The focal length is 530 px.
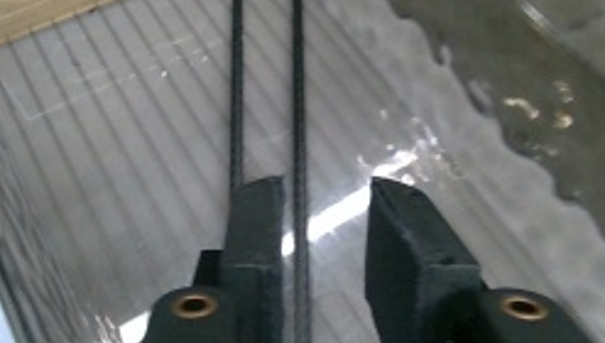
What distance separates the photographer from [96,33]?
232mm

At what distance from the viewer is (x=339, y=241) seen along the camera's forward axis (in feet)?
0.644

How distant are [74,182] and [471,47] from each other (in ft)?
0.496

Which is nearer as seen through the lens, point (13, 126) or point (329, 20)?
point (13, 126)

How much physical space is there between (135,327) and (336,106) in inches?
4.59

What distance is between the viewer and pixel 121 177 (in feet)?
0.661

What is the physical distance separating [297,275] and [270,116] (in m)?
0.068

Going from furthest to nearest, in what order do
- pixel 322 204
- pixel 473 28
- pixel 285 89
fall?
pixel 285 89, pixel 322 204, pixel 473 28

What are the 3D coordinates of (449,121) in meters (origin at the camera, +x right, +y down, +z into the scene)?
(0.056, -0.019, 0.207)

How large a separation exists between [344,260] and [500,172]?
65 mm

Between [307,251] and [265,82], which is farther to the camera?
[265,82]

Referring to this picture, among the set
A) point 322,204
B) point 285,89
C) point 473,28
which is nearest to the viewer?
point 473,28

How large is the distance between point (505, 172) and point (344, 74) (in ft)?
0.259

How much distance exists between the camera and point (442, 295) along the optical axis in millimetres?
78

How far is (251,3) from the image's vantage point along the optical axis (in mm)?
246

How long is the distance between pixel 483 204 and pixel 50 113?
17.6 centimetres

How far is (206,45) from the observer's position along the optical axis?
233 millimetres

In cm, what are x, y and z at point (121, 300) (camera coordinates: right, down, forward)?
(-6.3, 4.5, 18.1)

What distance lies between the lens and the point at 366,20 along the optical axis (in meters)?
0.225

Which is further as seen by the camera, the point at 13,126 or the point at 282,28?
the point at 282,28

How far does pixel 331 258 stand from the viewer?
19.3 centimetres

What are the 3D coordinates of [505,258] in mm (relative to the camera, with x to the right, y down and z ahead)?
(75, 32, 199)

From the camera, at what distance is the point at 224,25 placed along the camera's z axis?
23.9cm
